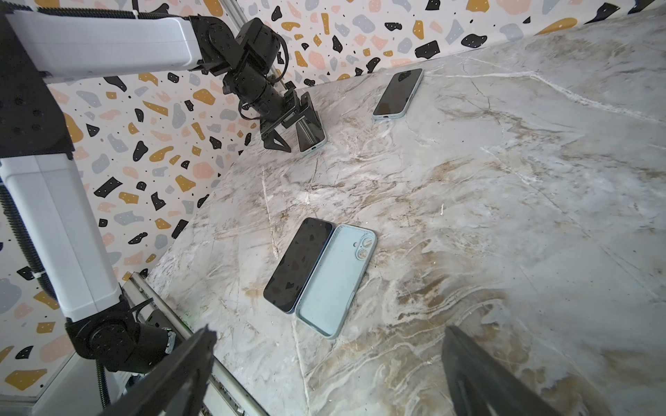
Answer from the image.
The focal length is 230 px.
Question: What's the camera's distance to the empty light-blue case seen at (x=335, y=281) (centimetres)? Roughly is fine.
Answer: 34

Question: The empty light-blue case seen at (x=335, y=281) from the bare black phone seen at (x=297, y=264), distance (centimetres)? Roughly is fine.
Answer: 7

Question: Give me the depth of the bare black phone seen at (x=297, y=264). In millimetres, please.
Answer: 378

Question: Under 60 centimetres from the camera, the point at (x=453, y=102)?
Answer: yes

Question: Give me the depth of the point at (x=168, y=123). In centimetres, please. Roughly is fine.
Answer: 65

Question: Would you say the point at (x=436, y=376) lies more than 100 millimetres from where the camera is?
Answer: yes

